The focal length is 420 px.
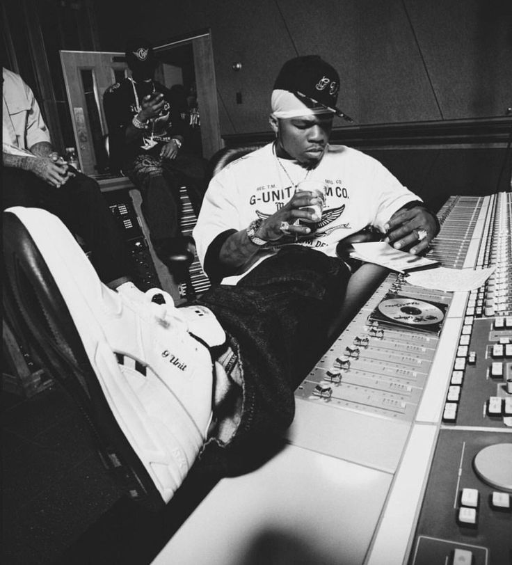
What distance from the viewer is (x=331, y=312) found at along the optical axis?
3.51 ft

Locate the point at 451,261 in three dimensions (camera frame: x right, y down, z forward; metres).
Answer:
(0.57, -0.06, 1.21)

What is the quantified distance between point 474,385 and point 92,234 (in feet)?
7.16

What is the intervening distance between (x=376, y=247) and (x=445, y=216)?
63 cm

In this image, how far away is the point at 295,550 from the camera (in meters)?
0.42

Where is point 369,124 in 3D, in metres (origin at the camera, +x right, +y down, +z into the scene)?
(0.83, -1.15, 3.04)

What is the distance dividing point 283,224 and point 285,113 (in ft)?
1.69

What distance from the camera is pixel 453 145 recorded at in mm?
2783

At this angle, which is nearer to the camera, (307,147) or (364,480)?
(364,480)

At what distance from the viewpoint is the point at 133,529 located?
1.82ft

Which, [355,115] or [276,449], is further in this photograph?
[355,115]

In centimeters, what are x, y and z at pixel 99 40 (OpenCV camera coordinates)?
(-180, -278, 476)

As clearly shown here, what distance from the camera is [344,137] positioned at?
3.21 m

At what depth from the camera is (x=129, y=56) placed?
324 centimetres

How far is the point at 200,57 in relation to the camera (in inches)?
151

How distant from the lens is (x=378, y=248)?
1.35m

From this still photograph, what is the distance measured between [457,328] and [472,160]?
237cm

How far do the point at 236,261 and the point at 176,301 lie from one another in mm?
1967

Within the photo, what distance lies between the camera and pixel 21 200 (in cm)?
206

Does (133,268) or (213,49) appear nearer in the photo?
(133,268)

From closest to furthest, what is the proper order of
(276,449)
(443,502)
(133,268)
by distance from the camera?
(443,502) → (276,449) → (133,268)

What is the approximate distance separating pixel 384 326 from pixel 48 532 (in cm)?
129

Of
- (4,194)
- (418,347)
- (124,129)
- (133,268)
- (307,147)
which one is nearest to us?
(418,347)
